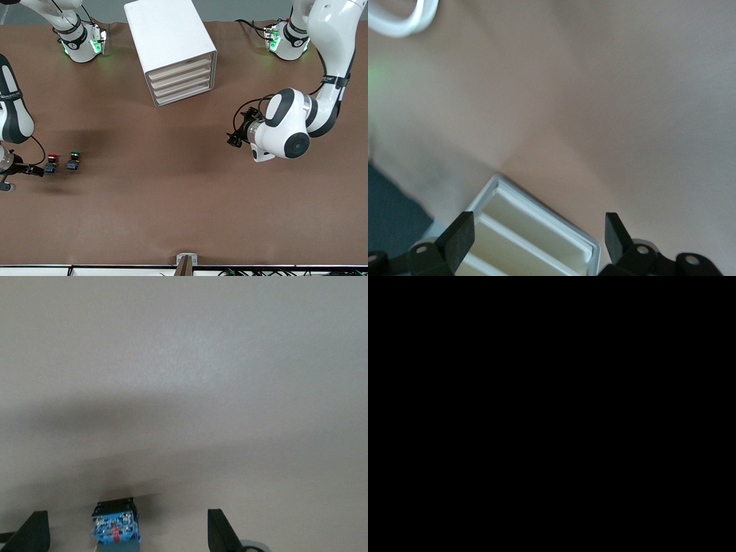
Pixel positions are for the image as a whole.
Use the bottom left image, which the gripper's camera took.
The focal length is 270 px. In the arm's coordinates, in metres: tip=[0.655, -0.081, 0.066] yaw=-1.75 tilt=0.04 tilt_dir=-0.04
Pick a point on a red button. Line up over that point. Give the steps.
Red button: at (117, 534)
Where the gripper would land: (133, 477)
Offset right in the image: about -0.012 m
Offset up in the image: about -0.038 m
Image right, in the arm's axes = (cos(yaw), sin(yaw)) = (cos(-1.75), sin(-1.75)) = (-0.178, -0.984)
Image up, in the arm's axes = (-sin(yaw), cos(yaw)) = (0.984, -0.178)
Move = offset right * image right + offset up * image up = -0.012 * (-0.178, -0.984) + (-0.038) * (0.984, -0.178) = (-0.035, 0.019) m
Target = tip + move = (0.655, -0.081) + (-0.035, 0.019) = (0.620, -0.062) m
Distance to move = sqrt((-0.035)^2 + 0.019^2) = 0.040 m
Lined up before moving (within 0.02 m)? 0.040 >= 0.02, so no
